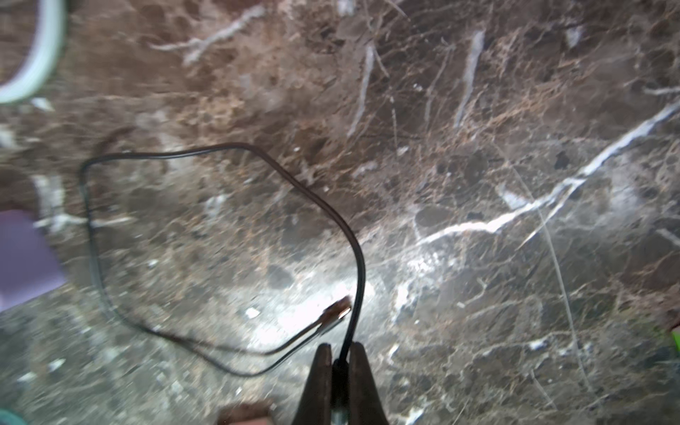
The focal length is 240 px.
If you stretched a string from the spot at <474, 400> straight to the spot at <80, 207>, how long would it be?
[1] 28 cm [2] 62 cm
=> [1] 28 cm
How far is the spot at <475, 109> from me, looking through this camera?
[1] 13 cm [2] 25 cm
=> [1] 13 cm
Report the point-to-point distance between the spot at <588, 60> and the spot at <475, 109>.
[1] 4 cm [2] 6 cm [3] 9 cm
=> [2] 6 cm
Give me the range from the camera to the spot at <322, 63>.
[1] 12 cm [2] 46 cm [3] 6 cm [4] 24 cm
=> [1] 12 cm
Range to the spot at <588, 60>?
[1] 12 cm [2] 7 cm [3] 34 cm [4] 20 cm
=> [1] 12 cm
